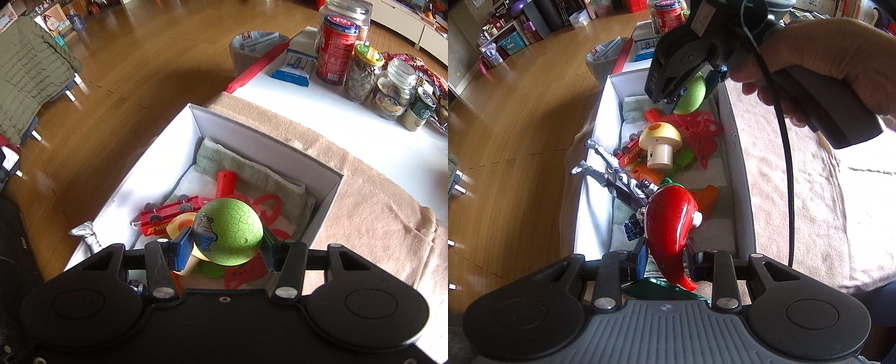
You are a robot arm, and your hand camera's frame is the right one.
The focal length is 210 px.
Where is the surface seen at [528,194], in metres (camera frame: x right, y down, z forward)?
(-0.645, -0.001, 0.813)

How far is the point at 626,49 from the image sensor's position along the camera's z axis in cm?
56.1

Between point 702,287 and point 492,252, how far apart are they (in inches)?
41.44

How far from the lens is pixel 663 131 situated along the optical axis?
0.285 meters

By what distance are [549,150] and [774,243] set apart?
99.5 centimetres

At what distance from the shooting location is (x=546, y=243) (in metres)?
0.712

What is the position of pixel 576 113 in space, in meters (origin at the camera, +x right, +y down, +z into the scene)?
(-0.466, -0.412, 0.941)

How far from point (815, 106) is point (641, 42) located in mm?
653

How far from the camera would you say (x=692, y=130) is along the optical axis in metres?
0.324

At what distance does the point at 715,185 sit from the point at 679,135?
0.309 ft

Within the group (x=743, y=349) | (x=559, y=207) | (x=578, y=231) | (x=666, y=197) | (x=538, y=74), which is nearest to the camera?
(x=743, y=349)

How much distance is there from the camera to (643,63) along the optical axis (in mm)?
512

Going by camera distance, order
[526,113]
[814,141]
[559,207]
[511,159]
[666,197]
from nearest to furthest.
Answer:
[666,197]
[814,141]
[559,207]
[511,159]
[526,113]

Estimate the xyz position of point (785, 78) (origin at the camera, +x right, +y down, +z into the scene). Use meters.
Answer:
(0.073, -0.072, 0.100)

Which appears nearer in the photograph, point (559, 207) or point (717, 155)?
point (717, 155)

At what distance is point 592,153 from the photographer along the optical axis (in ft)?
0.885

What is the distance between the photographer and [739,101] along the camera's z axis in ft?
1.312

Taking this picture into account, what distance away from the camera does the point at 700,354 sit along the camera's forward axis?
40 mm

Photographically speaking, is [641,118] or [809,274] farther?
[641,118]

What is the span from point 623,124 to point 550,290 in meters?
0.376

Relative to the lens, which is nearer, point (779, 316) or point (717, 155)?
point (779, 316)

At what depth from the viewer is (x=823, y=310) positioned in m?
0.046

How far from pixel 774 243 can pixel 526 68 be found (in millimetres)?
2318
